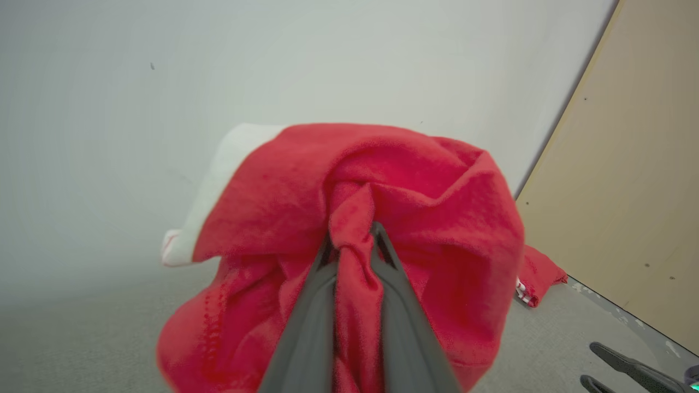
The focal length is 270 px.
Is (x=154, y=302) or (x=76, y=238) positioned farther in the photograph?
(x=76, y=238)

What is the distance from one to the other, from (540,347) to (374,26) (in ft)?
1.98

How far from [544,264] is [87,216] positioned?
790 mm

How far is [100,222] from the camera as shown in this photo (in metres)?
0.40

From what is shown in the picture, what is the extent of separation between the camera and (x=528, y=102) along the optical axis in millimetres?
1025

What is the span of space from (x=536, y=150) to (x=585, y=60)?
413 mm

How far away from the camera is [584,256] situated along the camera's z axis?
3.727 ft

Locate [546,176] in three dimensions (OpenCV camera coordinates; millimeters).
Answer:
(903, -52, 1230)

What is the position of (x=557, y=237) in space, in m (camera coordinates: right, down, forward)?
(0.947, 0.228, 1.216)

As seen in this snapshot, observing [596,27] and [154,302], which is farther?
[596,27]

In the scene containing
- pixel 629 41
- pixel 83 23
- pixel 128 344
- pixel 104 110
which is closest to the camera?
pixel 128 344

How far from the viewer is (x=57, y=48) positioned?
29.9 centimetres

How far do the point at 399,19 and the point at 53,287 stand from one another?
770 mm

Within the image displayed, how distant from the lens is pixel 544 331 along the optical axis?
400 mm

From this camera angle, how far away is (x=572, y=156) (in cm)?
114.1

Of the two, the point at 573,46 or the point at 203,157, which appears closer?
the point at 203,157

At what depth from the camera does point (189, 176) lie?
0.45 meters

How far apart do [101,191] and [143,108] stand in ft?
0.46

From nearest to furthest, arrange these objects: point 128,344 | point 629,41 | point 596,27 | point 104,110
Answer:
point 128,344 < point 104,110 < point 629,41 < point 596,27

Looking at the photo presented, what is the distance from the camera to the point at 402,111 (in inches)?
26.32

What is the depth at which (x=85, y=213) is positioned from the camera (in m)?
0.38

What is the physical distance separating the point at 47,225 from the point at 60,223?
0.02 meters

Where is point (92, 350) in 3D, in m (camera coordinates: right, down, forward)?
(-0.253, 0.161, 0.250)
